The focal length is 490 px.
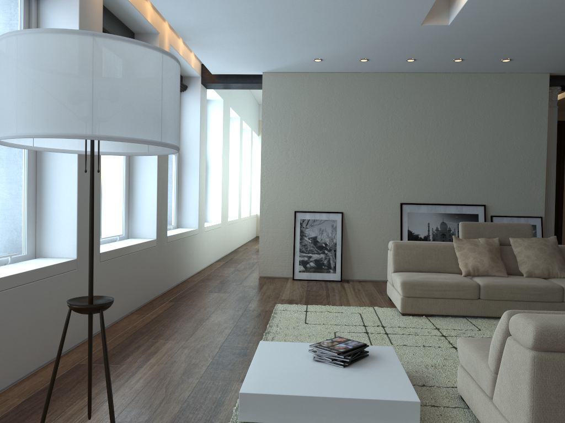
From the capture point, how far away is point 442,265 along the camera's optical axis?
5340 mm

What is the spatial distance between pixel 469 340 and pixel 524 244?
2933 millimetres

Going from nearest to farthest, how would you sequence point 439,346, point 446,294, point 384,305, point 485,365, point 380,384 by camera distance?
point 485,365 → point 380,384 → point 439,346 → point 446,294 → point 384,305

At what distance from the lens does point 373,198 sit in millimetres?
7032

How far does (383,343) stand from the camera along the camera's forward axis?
154 inches

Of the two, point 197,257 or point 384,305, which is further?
point 197,257

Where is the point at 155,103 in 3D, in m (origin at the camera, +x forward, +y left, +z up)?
(1.83, 0.47, 0.40)

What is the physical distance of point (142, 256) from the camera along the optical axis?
5128 mm

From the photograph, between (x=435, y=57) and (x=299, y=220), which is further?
(x=299, y=220)

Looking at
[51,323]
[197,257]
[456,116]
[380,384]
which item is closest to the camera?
[380,384]

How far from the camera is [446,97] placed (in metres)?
6.93

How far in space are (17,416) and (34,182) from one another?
5.93 feet

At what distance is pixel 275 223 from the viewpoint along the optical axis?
714cm

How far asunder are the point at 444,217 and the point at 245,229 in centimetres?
636

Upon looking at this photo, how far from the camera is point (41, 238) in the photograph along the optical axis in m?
3.74

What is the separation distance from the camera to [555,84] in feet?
23.2

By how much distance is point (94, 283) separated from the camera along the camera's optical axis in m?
4.02

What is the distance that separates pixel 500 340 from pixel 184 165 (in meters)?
6.00

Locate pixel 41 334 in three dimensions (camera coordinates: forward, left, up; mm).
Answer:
(3259, 1608, -818)

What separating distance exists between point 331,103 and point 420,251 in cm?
270

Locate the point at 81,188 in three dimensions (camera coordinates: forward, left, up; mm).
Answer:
(3768, 1549, 176)

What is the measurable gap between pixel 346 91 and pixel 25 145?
18.1ft
